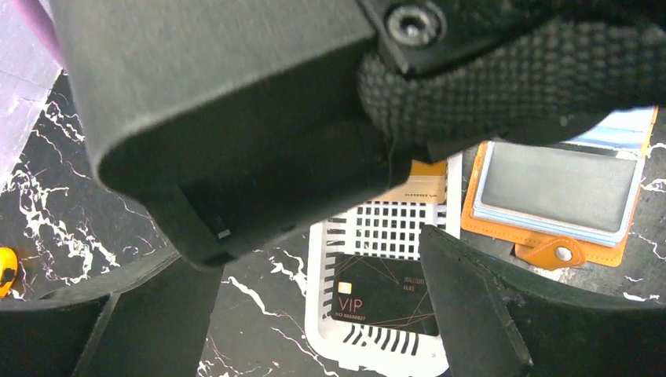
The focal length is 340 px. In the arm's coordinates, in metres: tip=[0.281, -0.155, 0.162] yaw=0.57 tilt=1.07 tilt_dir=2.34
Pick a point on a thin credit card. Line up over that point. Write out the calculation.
Thin credit card: pixel (380, 290)
Spot straight below the gripper: (321, 232)
Offset right in the image ≈ 0.000 m
Offset up in the image ≈ -0.040 m
Image right, in the arm's axes = (cos(yaw), sin(yaw)) = (cos(0.57), sin(0.57)) = (0.842, 0.540)
Image up, in the arm's axes = (-sin(yaw), cos(yaw)) = (-0.540, 0.842)
Move = offset right × image right + offset up × image up = 0.000 × (0.842, 0.540) + (-0.040) × (-0.540, 0.842) = (0.022, -0.034) m
Goal = tip + move = (0.281, -0.155) + (0.022, -0.034) = (0.303, -0.189) m
Length of the move = √(0.022² + (-0.034)²) = 0.040 m
Lined up before the move (within 0.02 m)? 0.040 ≥ 0.02, so no
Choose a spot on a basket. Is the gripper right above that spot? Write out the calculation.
Basket: pixel (373, 231)
Spot straight below the gripper: (321, 232)
Offset right in the image ≈ -0.006 m, ignoring height (the point only appears right of the landing spot because of the viewpoint)
Offset up in the image ≈ 0.007 m
Image right, in the arm's axes = (cos(yaw), sin(yaw)) = (cos(0.57), sin(0.57)) = (0.842, 0.540)
Image up, in the arm's axes = (-sin(yaw), cos(yaw)) = (-0.540, 0.842)
Move = offset right × image right + offset up × image up = -0.006 × (0.842, 0.540) + 0.007 × (-0.540, 0.842) = (-0.009, 0.003) m
Goal = tip + move = (0.281, -0.155) + (-0.009, 0.003) = (0.272, -0.152) m
Length of the move = √((-0.009)² + 0.003²) = 0.009 m
Lined up (within 0.02 m)? 0.009 < 0.02, so yes
